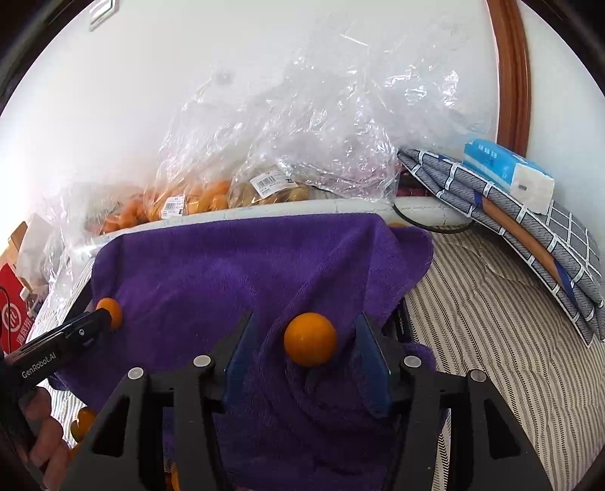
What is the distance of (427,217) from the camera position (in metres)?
0.23

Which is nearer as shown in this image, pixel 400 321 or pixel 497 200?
pixel 400 321

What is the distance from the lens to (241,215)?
23.5 cm

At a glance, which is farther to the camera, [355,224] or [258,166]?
[258,166]

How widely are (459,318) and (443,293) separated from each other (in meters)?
0.03

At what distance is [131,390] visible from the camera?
51 mm

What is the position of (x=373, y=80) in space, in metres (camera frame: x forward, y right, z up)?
(0.173, 0.065, 0.174)

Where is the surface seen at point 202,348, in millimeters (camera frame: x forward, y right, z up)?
(155, -80, -69)

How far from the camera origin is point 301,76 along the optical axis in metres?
0.23

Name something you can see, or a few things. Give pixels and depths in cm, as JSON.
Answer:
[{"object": "plain white wall", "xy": [151, 94], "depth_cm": 26.5}]

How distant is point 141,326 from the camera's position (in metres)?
0.17

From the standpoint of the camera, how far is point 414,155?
0.23m

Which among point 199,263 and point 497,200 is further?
point 199,263

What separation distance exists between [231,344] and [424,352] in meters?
0.10

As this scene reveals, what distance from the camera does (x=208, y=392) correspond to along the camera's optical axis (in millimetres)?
61

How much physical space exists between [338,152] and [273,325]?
0.657 ft

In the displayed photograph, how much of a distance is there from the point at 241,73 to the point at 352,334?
1.248 feet

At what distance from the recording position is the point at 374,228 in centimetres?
19.5
